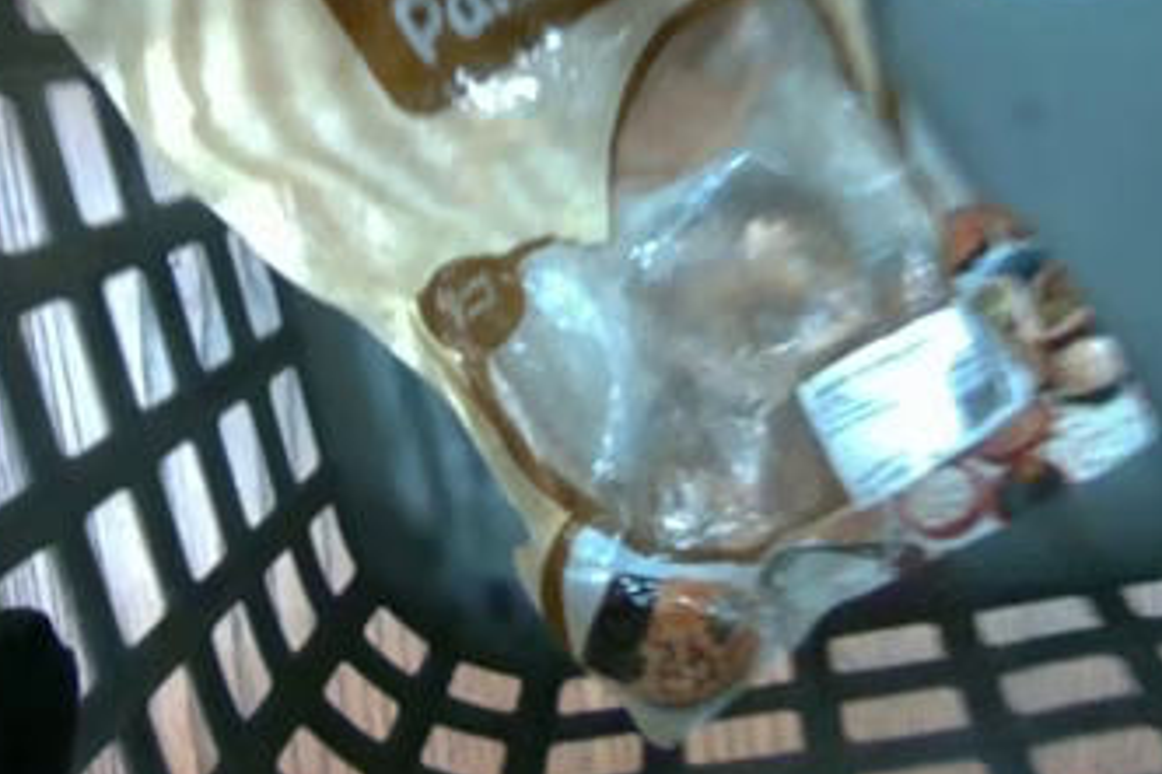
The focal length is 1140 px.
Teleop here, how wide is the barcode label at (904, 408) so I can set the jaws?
4.6 centimeters
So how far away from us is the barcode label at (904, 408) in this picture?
25.6 centimeters
